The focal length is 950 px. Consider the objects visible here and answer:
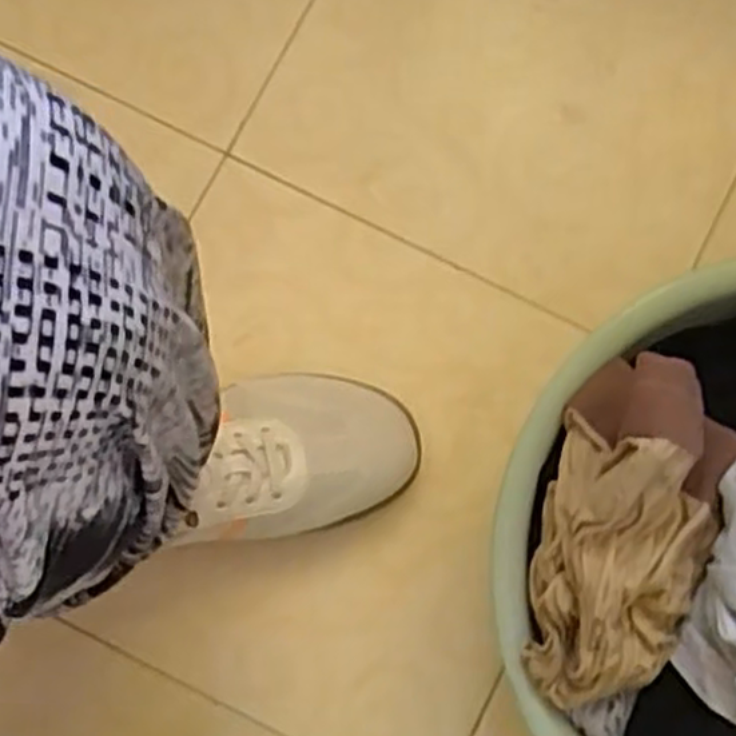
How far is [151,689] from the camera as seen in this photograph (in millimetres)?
569

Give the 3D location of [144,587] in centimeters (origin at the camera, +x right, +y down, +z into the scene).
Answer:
(-13.2, 13.2, 58.0)

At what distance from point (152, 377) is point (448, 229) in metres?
0.425

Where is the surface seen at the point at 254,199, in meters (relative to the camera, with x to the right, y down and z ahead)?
(-0.071, -0.108, 0.618)

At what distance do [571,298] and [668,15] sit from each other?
20.2cm

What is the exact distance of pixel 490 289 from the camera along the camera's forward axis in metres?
0.600

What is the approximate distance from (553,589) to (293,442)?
0.591 ft

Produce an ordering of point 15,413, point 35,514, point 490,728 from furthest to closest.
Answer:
1. point 490,728
2. point 35,514
3. point 15,413

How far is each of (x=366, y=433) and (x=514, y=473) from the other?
118 mm

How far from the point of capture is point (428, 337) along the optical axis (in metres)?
0.594

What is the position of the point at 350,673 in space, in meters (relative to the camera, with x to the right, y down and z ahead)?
(-0.009, 0.183, 0.566)

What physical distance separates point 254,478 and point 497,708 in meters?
0.198

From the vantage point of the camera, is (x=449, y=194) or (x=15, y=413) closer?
(x=15, y=413)

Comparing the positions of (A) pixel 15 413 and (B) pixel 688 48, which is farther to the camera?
(B) pixel 688 48

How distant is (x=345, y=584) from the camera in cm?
57.9

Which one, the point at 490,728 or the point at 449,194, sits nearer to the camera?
the point at 490,728

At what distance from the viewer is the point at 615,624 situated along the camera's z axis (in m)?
0.411

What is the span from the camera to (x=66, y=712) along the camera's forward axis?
0.571m

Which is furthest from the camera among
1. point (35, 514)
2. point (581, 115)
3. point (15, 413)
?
point (581, 115)

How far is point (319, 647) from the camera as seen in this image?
1.877ft

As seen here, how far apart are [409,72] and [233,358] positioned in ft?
0.721

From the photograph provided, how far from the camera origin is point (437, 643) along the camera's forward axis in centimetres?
56.2

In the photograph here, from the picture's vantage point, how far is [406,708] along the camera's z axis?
1.823ft
